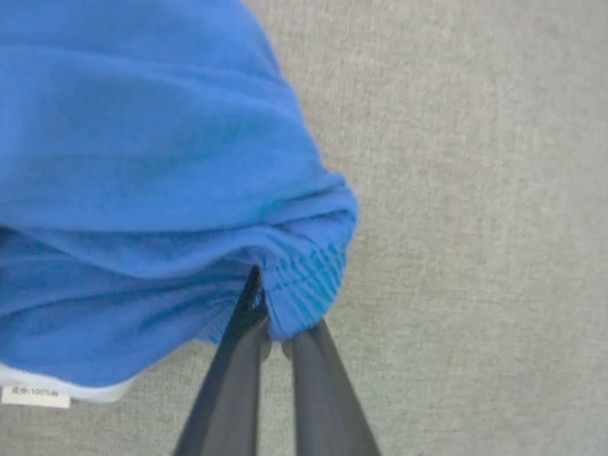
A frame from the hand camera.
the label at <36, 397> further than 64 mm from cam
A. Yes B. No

A.

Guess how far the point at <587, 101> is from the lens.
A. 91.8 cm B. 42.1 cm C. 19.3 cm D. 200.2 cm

C.

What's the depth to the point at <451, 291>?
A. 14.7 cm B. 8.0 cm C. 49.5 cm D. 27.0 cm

A.

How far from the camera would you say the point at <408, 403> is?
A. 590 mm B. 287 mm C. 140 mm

C.

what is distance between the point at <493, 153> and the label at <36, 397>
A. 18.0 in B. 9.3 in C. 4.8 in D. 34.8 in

B.

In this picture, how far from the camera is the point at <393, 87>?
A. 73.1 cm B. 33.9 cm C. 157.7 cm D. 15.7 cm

D.

